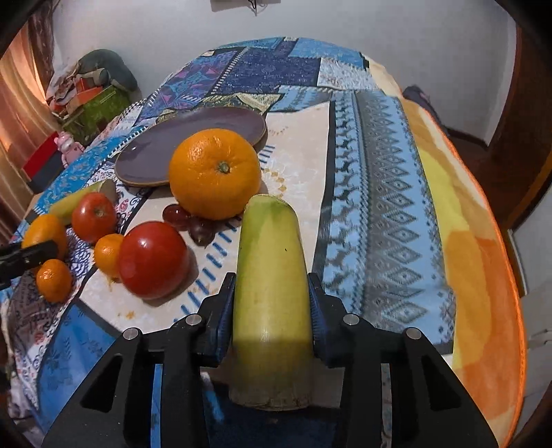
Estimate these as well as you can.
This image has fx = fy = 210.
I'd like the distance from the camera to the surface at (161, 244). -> 11.0 centimetres.
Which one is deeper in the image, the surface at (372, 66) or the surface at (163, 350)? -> The surface at (372, 66).
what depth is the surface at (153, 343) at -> 6.5 centimetres.
